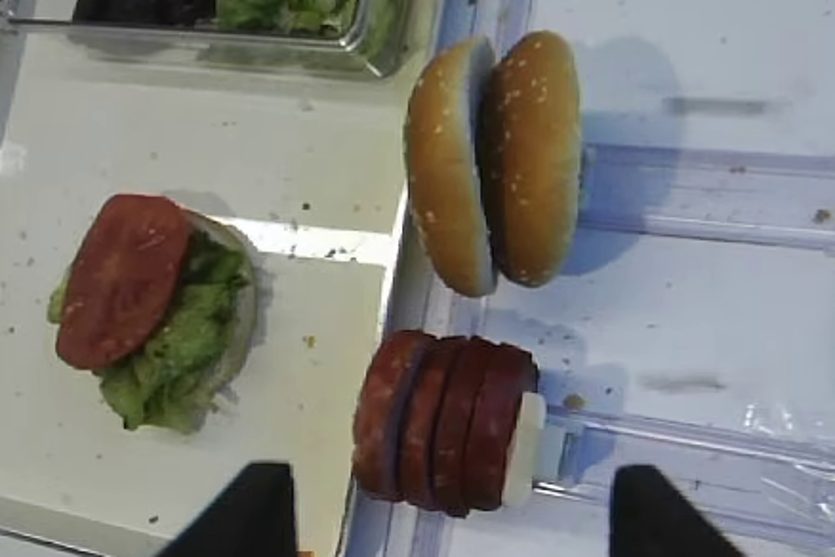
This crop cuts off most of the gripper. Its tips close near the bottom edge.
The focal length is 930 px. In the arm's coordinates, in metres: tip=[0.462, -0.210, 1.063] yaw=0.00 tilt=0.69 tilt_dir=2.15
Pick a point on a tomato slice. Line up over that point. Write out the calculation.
Tomato slice: pixel (134, 248)
Spot straight below the gripper: (723, 481)
Offset right in the picture ≈ -0.239 m
Offset up in the picture ≈ 0.096 m
Picture right, in the arm's axes = (cos(yaw), sin(yaw)) = (cos(0.00), sin(0.00)) = (1.000, 0.000)
Picture up, in the arm's axes = (-sin(yaw), cos(yaw)) = (0.000, 1.000)
Move = offset right × picture right + offset up × picture up = -0.239 × (1.000, 0.000) + 0.096 × (0.000, 1.000) = (-0.239, 0.096) m
New position = tip + move = (0.462, -0.210) + (-0.239, 0.096) = (0.223, -0.114) m
Length of the move = √((-0.239)² + 0.096²) = 0.258 m
Lined up before moving (within 0.02 m)? 0.258 ≥ 0.02, so no
